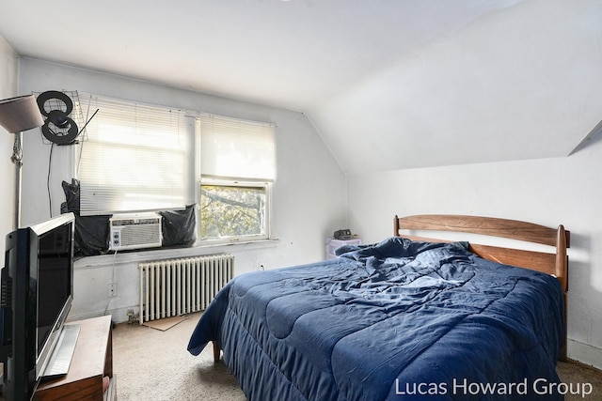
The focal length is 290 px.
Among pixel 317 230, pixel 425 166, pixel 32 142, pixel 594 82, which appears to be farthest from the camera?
pixel 317 230

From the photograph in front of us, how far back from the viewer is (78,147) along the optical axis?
2.70 metres

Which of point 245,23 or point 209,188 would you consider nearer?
point 245,23

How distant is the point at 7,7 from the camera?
1865 millimetres

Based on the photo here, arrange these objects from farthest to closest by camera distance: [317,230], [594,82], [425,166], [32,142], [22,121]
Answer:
1. [317,230]
2. [425,166]
3. [32,142]
4. [594,82]
5. [22,121]

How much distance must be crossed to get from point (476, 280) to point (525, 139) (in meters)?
1.34

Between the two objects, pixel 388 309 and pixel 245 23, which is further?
pixel 245 23

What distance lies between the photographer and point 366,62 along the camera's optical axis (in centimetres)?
257

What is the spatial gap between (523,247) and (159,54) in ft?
11.8

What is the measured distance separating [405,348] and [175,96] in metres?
3.23

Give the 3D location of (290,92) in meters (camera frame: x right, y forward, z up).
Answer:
(-0.12, 3.29, 1.24)

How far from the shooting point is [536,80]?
2.09 m

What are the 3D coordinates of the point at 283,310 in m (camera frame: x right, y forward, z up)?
(-0.09, 1.55, -0.59)

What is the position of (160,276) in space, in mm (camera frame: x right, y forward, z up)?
(-1440, 2953, -780)

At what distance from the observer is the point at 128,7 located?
73.0 inches

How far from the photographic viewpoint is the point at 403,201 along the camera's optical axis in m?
3.61

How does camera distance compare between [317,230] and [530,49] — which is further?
[317,230]

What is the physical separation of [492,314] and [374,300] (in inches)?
22.8

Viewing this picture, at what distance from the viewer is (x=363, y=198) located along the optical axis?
13.6 ft

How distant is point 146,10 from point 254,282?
6.38 feet

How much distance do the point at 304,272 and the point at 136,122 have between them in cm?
229

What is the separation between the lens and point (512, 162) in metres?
2.67

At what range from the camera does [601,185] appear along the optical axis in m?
2.15
